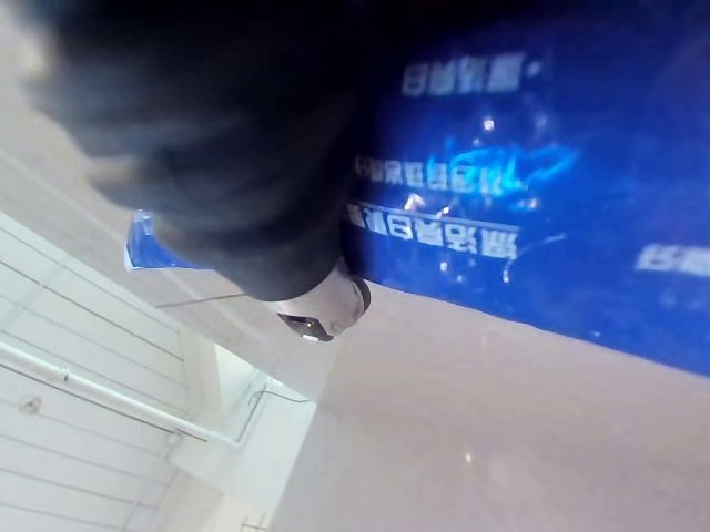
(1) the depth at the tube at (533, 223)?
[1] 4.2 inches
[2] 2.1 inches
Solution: 2
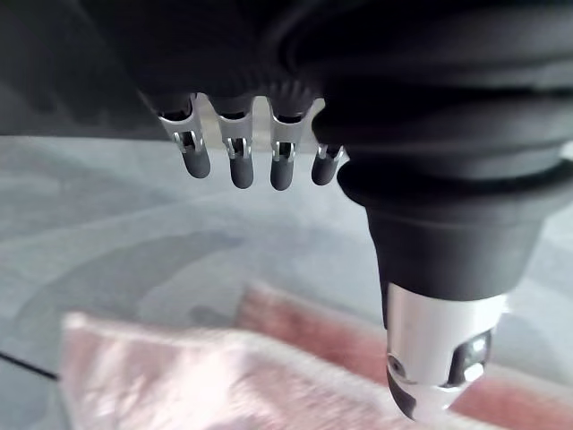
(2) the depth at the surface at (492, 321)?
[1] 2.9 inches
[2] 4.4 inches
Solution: 1
